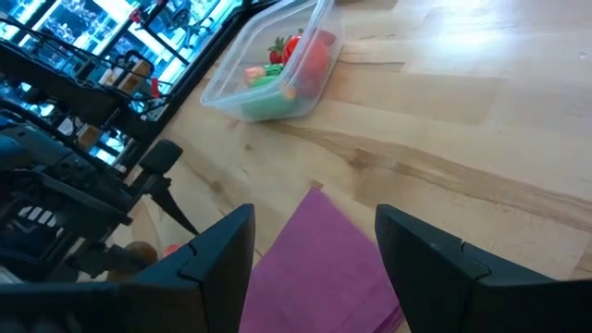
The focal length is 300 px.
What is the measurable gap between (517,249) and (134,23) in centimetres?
398.4

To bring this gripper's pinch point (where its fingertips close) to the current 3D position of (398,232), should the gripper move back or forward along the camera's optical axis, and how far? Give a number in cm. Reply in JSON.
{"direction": "back", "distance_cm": 2.0}

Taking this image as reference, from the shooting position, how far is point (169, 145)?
1.017 feet

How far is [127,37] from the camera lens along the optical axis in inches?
129.90

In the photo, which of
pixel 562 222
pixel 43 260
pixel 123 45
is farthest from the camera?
pixel 123 45

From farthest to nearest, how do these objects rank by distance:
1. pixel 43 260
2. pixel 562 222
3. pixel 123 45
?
pixel 123 45 > pixel 43 260 > pixel 562 222

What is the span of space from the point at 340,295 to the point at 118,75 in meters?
1.843

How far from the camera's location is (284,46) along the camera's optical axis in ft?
1.210

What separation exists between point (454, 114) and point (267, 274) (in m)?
0.192

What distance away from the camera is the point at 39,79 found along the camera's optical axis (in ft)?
1.657

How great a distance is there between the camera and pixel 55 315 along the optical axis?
1.37 inches

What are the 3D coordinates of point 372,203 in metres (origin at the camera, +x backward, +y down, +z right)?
(-0.226, 0.029, 0.059)

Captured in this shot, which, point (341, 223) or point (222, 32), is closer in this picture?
point (341, 223)

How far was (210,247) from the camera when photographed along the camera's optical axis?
0.231ft

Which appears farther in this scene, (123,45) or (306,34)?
(123,45)

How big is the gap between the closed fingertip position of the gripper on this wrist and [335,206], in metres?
0.139

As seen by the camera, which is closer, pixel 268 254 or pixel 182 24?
pixel 268 254

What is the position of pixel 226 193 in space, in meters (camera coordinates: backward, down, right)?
(-0.364, 0.035, -0.082)

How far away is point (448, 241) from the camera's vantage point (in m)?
0.075

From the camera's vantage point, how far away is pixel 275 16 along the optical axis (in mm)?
393

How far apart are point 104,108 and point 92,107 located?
0.021m

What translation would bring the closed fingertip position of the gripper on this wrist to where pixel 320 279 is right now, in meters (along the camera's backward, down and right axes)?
(-0.106, 0.064, 0.008)

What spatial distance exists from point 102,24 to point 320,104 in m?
3.894

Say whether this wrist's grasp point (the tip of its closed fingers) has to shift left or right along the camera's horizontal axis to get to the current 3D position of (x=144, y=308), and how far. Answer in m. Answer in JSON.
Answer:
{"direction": "left", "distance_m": 0.029}

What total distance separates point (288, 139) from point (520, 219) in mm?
229

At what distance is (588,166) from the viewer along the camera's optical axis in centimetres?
15.6

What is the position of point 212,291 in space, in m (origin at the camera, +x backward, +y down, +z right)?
(-0.062, 0.026, -0.017)
